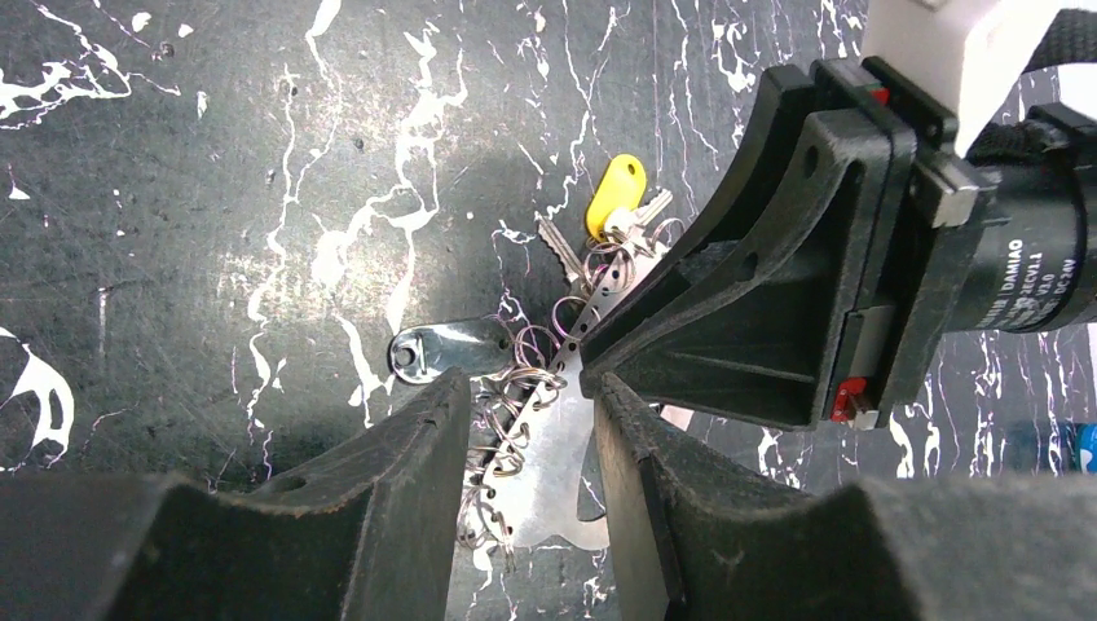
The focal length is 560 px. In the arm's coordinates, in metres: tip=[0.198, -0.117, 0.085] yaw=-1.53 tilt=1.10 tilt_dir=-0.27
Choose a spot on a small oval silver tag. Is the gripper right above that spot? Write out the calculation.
Small oval silver tag: pixel (445, 351)
Where the gripper would land: (431, 386)
Error right in the image ≈ 0.006 m
Error up in the image ≈ 0.013 m
Image right, in the arm's axes = (cos(yaw), sin(yaw)) = (cos(-1.53), sin(-1.53)) = (0.041, -0.999)
Image up, in the arm's axes = (-sin(yaw), cos(yaw)) = (0.999, 0.041)
Move = error right × image right + error up × image up = 0.006 × (0.041, -0.999) + 0.013 × (0.999, 0.041) = (0.013, -0.005) m
Goal = tip + move = (0.198, -0.117) + (0.013, -0.005) = (0.211, -0.122) m
Distance to move = √(0.013² + (-0.005)²) = 0.014 m
Lined up (within 0.02 m)? 0.014 < 0.02, so yes
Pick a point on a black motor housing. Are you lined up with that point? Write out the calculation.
Black motor housing: pixel (1022, 259)
Where the gripper would land: (431, 386)
Error right in the image ≈ 0.102 m
Error up in the image ≈ 0.031 m
Image right, in the arm's axes = (cos(yaw), sin(yaw)) = (cos(-1.53), sin(-1.53)) = (0.041, -0.999)
Image up, in the arm's axes = (-sin(yaw), cos(yaw)) = (0.999, 0.041)
Move = error right × image right + error up × image up = 0.102 × (0.041, -0.999) + 0.031 × (0.999, 0.041) = (0.035, -0.101) m
Goal = tip + move = (0.198, -0.117) + (0.035, -0.101) = (0.233, -0.218) m
Distance to move = √(0.035² + (-0.101)²) = 0.107 m
Lined up (within 0.02 m)? 0.107 ≥ 0.02, so no
